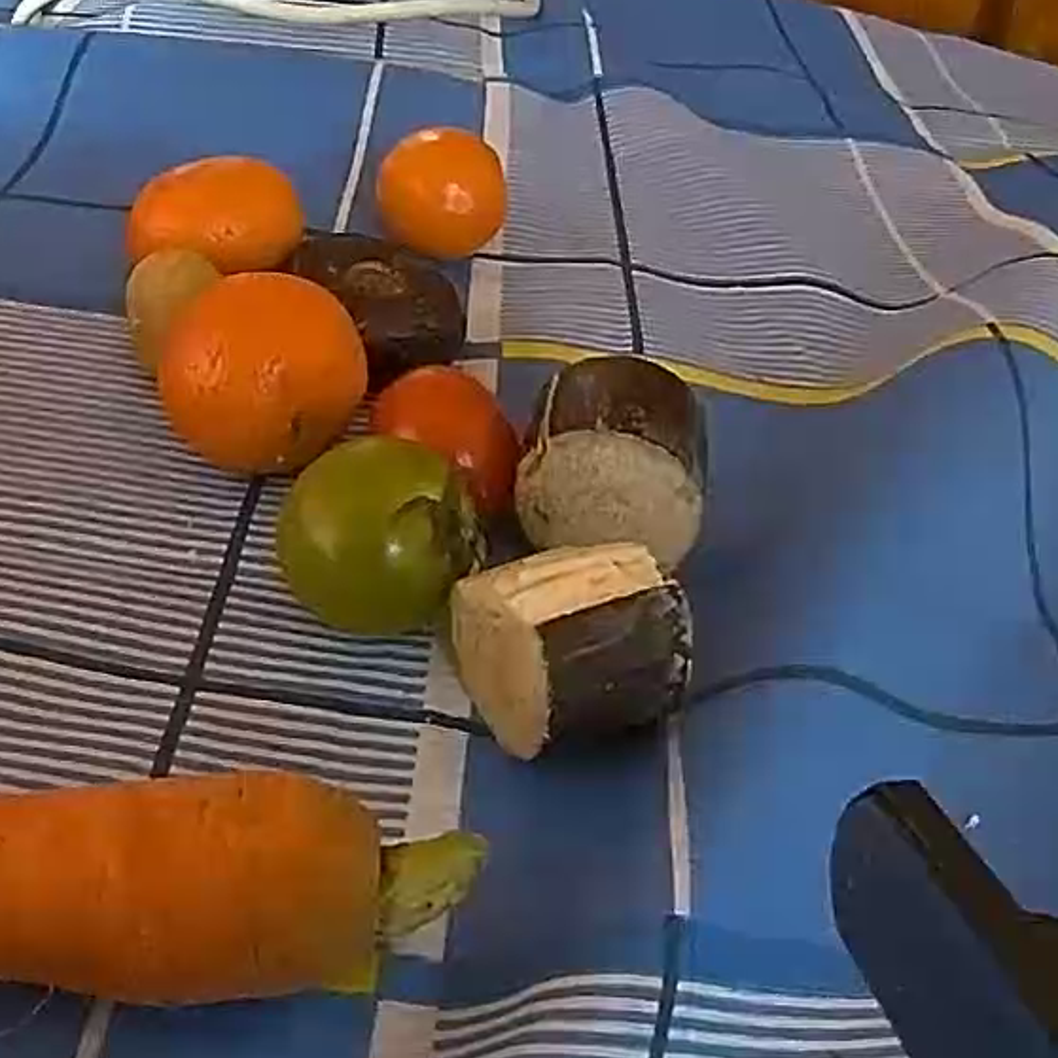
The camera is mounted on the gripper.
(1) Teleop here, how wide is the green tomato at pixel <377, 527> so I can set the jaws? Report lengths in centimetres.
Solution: Approximately 3.4 centimetres.
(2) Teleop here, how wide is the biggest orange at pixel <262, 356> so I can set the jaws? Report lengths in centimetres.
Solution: Approximately 3.8 centimetres.
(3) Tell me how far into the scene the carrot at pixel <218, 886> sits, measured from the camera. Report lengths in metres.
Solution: I'd say 0.131 metres.
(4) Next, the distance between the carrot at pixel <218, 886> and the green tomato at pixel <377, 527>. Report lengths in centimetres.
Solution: Best guess: 7.2 centimetres.
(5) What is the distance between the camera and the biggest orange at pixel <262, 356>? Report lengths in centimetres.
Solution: Depth: 21.7 centimetres.
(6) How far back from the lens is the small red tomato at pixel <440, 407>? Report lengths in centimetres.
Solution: 21.6 centimetres.
